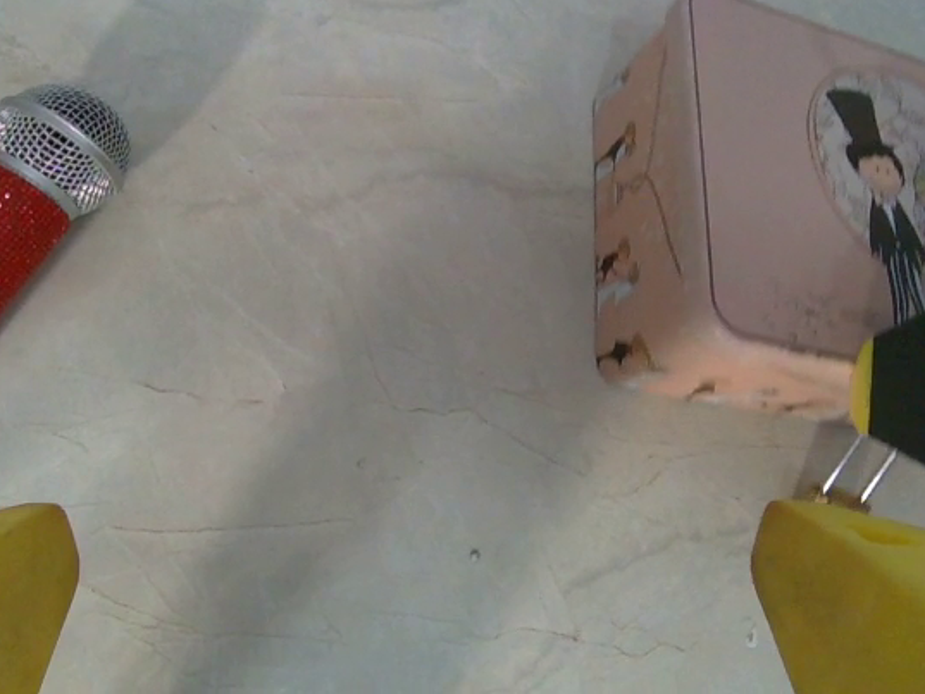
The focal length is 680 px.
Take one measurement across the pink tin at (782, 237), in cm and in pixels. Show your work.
Real size: about 19.0 cm
Opposite edges: (782, 12), (782, 410)
Size in the image = 410 - 12 = 398 px
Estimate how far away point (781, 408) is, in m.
0.311
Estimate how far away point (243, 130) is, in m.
0.318
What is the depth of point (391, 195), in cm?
32.8
